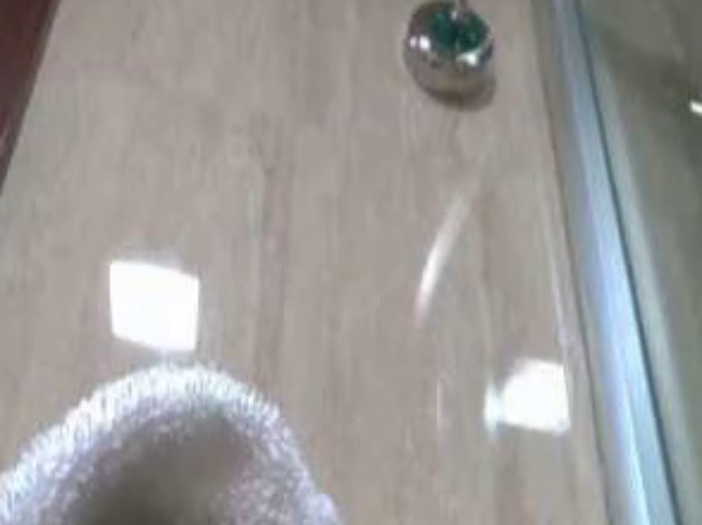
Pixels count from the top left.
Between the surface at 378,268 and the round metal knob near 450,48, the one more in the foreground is the surface at 378,268.
